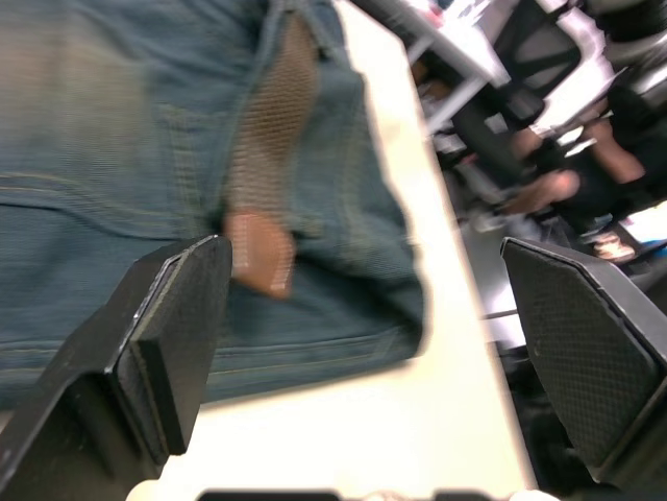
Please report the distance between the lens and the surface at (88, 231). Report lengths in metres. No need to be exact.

0.15 metres

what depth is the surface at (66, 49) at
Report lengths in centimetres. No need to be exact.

20 centimetres

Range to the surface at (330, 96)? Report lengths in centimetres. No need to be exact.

29 centimetres

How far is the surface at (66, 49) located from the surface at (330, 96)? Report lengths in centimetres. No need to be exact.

16 centimetres

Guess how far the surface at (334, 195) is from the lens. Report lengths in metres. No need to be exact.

0.24 metres

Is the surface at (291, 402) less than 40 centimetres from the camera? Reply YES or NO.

YES

